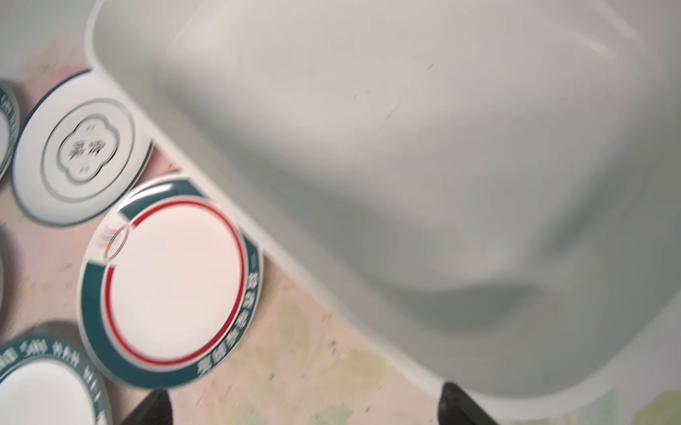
1. How far is the spot at pixel (79,197) to the spot at pixel (91,252)? In cm, please. Round it.
7 cm
2. distance camera the spot at pixel (79,197)
In cm, please. Round it.
33 cm
3. Not the pixel distance, the real one: how far is the spot at pixel (257,251) from the spot at pixel (528,313)? In cm, please. Round it.
21 cm
4. Looking at this photo, is the spot at pixel (528,313) or the spot at pixel (487,65) farther from where the picture was taken?
the spot at pixel (487,65)
5. camera to the spot at pixel (545,18) distance pls
In cm, please. Round it.
32 cm
6. Let me know the depth of the spot at pixel (257,251). In cm, please. Round it.
29 cm
7. Can you tell if the spot at pixel (591,79) is more than 60 cm away from the camera? Yes or no?
no
8. Find the distance between the spot at pixel (91,252) and the camera. In cm, please. Round it.
30 cm
